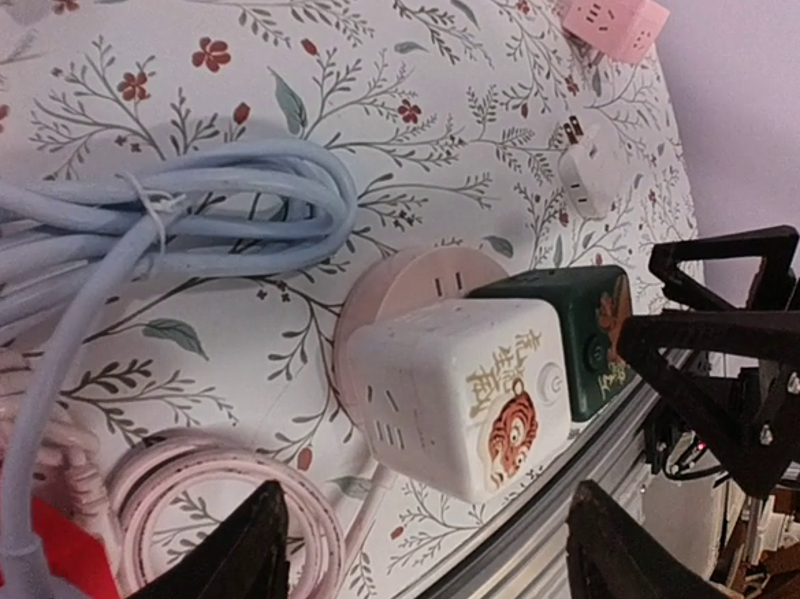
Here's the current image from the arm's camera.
A robot ignoring depth compares the image sizes of the white adapter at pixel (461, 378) and the pink cube at pixel (613, 15). Would it overestimate or underestimate the true size of the white adapter relative to the pink cube at pixel (613, 15)? Answer: Overestimate
Pulled directly away from the camera, would the pink cube at pixel (613, 15) lead the way ahead of the white adapter? Answer: Yes
For the shortest reach from an image edge to the pink cube at pixel (613, 15), should the arm enter from the right or left edge? Answer: Right
In a mirrored copy of this image, which would be further left, the white adapter or the pink cube at pixel (613, 15)? Answer: The pink cube
If detections are sorted by top-left-origin y in descending order, which comes first, the white adapter or the pink cube at pixel (613, 15)? Answer: The white adapter
